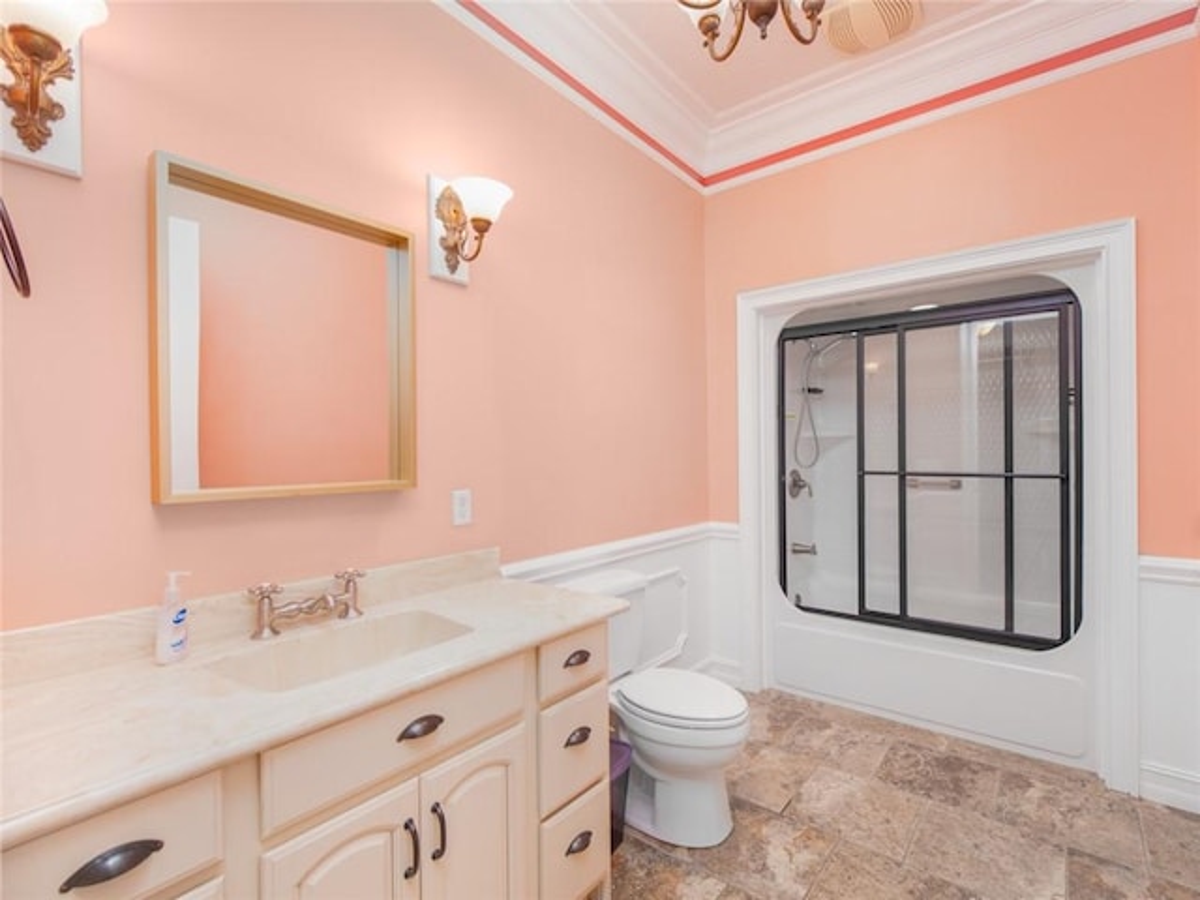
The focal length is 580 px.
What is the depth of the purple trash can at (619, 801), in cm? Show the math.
Opposite edges: (616, 736), (616, 850)
True size ≈ 36.1 cm
Size in pixels = 850 − 736 = 114 px
Distance from the camera = focal length × true size / size in pixels = 580 × 36.1 / 114 = 183.7 cm
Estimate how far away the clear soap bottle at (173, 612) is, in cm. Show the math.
Opposite edges: (177, 571), (169, 663)
True size ≈ 18.6 cm
Size in pixels = √((177 − 169)² + (663 − 571)²) = 92 px
Distance from the camera = focal length × true size / size in pixels = 580 × 18.6 / 92 = 117.3 cm
